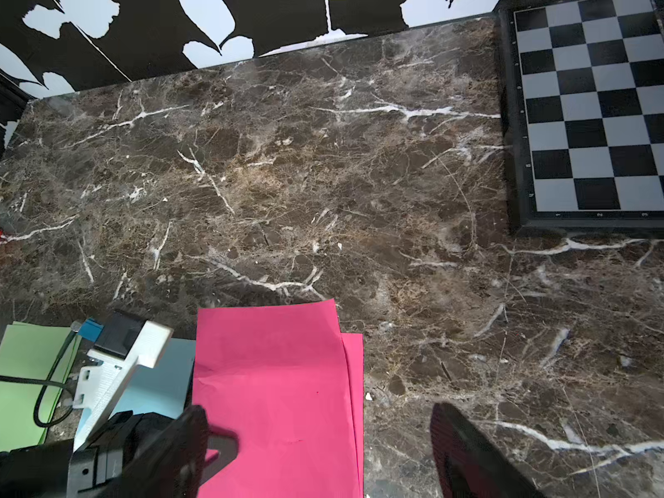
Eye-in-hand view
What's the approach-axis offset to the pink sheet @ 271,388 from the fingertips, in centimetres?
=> 10.3 cm
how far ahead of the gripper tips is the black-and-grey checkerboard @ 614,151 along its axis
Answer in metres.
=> 0.223 m
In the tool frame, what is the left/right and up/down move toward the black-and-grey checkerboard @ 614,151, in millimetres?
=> right 287 mm and up 52 mm
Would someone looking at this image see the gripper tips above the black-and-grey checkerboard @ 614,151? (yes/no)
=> no
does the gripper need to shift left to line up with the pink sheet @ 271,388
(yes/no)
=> yes
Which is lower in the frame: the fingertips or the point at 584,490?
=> the point at 584,490
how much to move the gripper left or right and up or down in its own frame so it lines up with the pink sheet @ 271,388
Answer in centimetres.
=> left 3.9 cm and down 11.2 cm
